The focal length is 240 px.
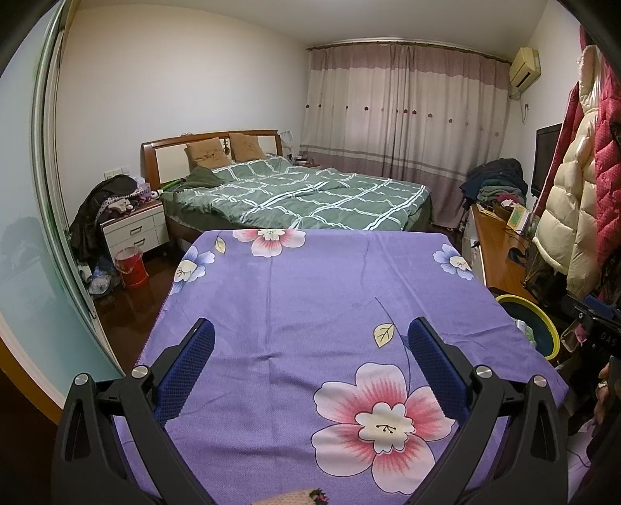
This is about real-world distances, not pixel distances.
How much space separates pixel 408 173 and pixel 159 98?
3.153m

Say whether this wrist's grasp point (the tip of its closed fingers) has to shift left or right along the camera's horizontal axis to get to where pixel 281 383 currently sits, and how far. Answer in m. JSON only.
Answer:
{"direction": "left", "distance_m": 0.031}

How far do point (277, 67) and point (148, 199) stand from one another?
2.555 meters

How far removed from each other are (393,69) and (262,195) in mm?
2765

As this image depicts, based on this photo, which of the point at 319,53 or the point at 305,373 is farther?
the point at 319,53

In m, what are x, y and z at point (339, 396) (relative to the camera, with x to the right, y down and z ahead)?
(0.036, 0.158, 0.238)

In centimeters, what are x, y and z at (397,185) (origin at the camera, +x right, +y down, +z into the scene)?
(85.8, -69.3, 213.1)

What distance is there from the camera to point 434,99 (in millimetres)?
2308

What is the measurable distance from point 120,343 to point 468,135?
402.1cm

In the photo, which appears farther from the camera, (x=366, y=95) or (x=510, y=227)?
(x=366, y=95)

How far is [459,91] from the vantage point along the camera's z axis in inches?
81.17

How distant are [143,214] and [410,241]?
195.3 cm

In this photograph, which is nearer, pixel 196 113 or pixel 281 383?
pixel 281 383

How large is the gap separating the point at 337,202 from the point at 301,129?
2650mm

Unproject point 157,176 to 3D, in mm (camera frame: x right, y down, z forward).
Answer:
(-1465, -779, 1895)

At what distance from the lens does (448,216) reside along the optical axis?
108.31 inches

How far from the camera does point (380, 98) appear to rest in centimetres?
270.4

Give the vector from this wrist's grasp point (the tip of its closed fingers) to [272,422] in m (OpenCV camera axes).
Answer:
(-0.037, 0.138, 0.075)

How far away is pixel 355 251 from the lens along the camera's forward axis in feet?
1.733

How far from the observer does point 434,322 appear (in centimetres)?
34.3

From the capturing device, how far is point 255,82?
2473 mm

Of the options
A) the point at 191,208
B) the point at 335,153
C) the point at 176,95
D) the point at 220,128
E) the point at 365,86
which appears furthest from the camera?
the point at 335,153

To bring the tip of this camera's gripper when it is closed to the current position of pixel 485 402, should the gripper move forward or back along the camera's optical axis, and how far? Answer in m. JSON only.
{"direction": "back", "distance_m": 0.083}

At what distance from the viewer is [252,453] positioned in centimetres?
17.0

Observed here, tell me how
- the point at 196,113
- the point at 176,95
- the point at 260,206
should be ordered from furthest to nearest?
1. the point at 196,113
2. the point at 176,95
3. the point at 260,206

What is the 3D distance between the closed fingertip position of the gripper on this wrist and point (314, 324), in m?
0.221

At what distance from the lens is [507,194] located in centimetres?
163.7
